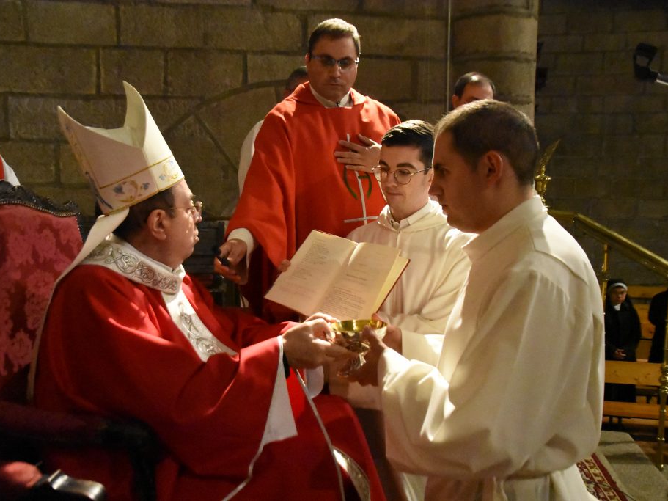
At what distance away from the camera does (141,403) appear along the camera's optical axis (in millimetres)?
1665

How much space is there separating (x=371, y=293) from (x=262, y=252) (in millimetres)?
1075

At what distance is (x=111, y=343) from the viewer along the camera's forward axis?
1.67 m

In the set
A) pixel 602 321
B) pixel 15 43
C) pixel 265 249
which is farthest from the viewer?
pixel 15 43

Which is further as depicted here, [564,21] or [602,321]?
[564,21]

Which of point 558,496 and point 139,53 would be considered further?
point 139,53

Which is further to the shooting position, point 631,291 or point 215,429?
point 631,291

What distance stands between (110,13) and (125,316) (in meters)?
3.81

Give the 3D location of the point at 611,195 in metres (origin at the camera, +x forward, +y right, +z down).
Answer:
(8.71, 3.81, -0.75)

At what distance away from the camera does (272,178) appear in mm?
2958

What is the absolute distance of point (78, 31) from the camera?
4776mm

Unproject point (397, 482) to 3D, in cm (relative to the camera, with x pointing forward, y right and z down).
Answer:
(225, 22, 82)

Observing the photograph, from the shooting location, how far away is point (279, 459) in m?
1.78

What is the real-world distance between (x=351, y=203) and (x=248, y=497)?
1.69 metres

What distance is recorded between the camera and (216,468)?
169 cm

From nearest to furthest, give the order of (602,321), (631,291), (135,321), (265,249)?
(602,321)
(135,321)
(265,249)
(631,291)

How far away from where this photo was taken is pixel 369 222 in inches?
116

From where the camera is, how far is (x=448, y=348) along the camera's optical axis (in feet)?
5.42

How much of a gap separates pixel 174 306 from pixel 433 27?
4.12 m

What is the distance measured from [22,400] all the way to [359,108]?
2021mm

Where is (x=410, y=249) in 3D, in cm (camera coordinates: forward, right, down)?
(246, 30, 0)

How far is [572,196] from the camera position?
8744mm

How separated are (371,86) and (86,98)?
7.56ft
